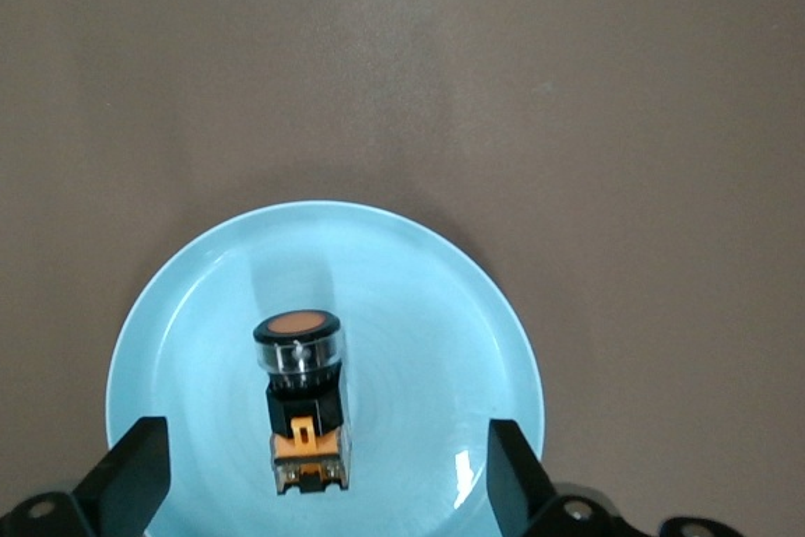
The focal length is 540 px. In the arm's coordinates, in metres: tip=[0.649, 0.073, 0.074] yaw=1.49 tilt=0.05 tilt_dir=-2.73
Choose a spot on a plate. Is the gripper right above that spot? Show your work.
Plate: pixel (428, 337)
Going straight down, the gripper lands at: (339, 398)
Error right in the picture: about 0.037 m
Error up in the picture: about 0.017 m
Picture right, in the arm's axes = (cos(yaw), sin(yaw)) = (cos(1.49), sin(1.49)) = (0.081, 0.997)
Picture up, in the arm's axes = (-sin(yaw), cos(yaw)) = (-0.997, 0.081)
Move = error right * picture right + error up * picture up = 0.037 * (0.081, 0.997) + 0.017 * (-0.997, 0.081) = (-0.014, 0.038) m
New position = tip + move = (0.649, 0.073) + (-0.014, 0.038) = (0.635, 0.111) m
Distance to move = sqrt((-0.014)^2 + 0.038^2) = 0.040 m
Lined up (within 0.02 m)? 0.040 >= 0.02, so no
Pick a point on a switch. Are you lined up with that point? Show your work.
Switch: pixel (299, 385)
Going straight down, the gripper lands at: (339, 398)
Error right in the picture: about -0.016 m
Error up in the picture: about 0.006 m
Picture right, in the arm's axes = (cos(yaw), sin(yaw)) = (cos(1.49), sin(1.49)) = (0.081, 0.997)
Picture up, in the arm's axes = (-sin(yaw), cos(yaw)) = (-0.997, 0.081)
Move = error right * picture right + error up * picture up = -0.016 * (0.081, 0.997) + 0.006 * (-0.997, 0.081) = (-0.007, -0.015) m
New position = tip + move = (0.649, 0.073) + (-0.007, -0.015) = (0.642, 0.058) m
Distance to move = sqrt((-0.007)^2 + (-0.015)^2) = 0.017 m
Lined up (within 0.02 m)? 0.017 < 0.02, so yes
